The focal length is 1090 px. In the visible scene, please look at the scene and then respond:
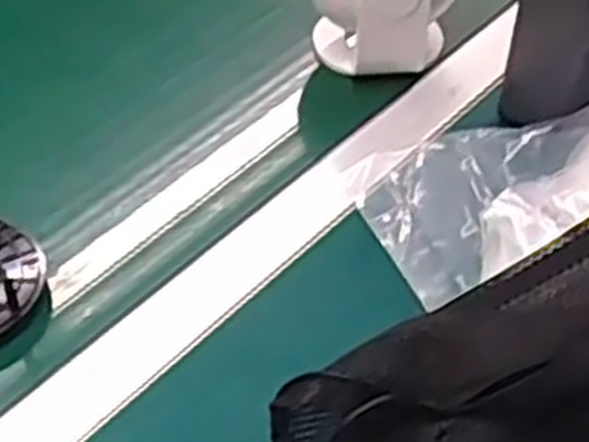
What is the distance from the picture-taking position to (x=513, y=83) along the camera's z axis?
687 millimetres

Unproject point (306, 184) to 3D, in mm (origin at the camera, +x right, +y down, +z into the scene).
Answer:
(7, -22, 679)

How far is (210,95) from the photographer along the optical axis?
72.0cm

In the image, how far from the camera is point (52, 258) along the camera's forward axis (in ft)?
2.142

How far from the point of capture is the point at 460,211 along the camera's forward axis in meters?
0.647

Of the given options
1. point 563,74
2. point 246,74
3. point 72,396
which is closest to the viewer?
point 72,396

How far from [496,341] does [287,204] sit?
0.645 ft

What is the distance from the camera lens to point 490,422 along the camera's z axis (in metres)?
0.496

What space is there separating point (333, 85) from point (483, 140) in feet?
0.399

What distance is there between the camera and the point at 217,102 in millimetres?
714

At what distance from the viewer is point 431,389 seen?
0.502 meters

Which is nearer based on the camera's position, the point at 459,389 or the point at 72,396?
the point at 459,389

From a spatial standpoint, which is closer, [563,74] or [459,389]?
[459,389]

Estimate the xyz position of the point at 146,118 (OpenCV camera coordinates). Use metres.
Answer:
(-0.097, -0.067, 0.712)

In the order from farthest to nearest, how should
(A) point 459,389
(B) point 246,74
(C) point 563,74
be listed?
(B) point 246,74 > (C) point 563,74 > (A) point 459,389

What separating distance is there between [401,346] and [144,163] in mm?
229

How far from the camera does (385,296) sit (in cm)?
61.1

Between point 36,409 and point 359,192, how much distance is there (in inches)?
9.10

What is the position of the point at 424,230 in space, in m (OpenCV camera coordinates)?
(0.075, 0.006, 0.634)

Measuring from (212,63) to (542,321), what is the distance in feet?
1.104

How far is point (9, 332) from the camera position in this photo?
0.602 m

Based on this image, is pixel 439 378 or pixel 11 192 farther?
pixel 11 192

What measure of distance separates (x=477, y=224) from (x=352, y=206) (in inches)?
2.96
